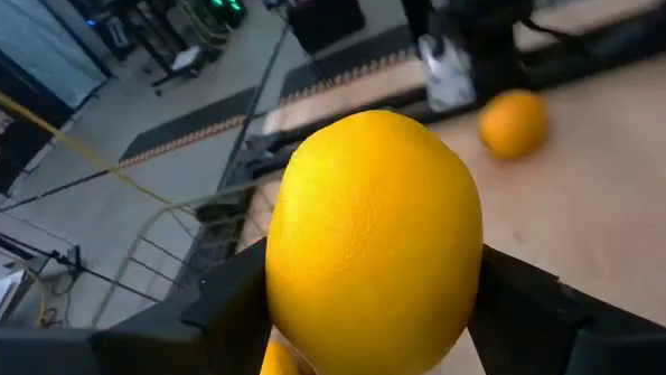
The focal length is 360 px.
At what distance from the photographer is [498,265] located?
8.2 centimetres

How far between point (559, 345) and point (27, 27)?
16.828 ft

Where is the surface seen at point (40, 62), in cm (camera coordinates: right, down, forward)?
(-311.8, -133.7, 388.0)

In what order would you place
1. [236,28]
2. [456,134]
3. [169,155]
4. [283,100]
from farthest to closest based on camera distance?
[236,28], [169,155], [283,100], [456,134]

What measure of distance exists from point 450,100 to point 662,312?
0.967 feet

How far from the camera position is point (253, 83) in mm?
2924

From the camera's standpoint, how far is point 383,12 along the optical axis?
2.649m

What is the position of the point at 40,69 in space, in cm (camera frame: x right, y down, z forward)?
(-312.9, -125.9, 389.3)

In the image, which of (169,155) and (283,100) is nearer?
(283,100)

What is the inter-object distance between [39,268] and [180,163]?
3.755ft

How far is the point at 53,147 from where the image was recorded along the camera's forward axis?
4.515 meters

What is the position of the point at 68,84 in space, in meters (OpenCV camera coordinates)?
(-2.968, -1.156, 4.078)

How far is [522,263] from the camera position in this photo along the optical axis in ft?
0.273

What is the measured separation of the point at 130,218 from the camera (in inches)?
96.67

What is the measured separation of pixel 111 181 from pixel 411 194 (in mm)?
3512

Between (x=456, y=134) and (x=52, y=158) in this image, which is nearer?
(x=456, y=134)

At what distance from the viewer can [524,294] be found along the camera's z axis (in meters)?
0.070

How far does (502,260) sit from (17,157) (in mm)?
5273

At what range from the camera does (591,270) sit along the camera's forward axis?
0.274 metres

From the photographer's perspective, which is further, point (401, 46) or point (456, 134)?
point (401, 46)

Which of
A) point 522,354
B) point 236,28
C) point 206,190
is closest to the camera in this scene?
point 522,354

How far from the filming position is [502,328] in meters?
0.078
